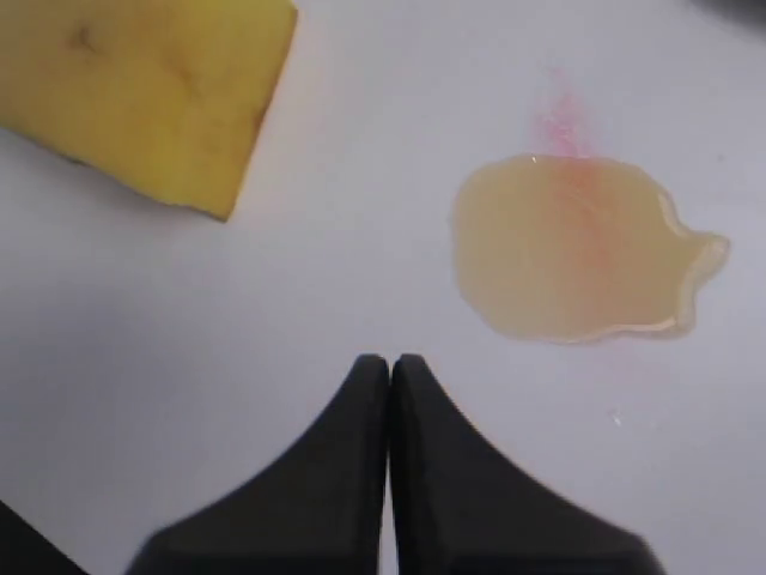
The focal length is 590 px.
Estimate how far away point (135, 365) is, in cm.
29.5
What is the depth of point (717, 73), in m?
0.252
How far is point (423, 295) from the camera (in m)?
0.271
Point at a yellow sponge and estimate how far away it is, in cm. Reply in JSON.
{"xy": [150, 90], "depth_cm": 22.7}
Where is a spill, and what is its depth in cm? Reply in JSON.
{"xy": [572, 248], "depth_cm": 26.0}
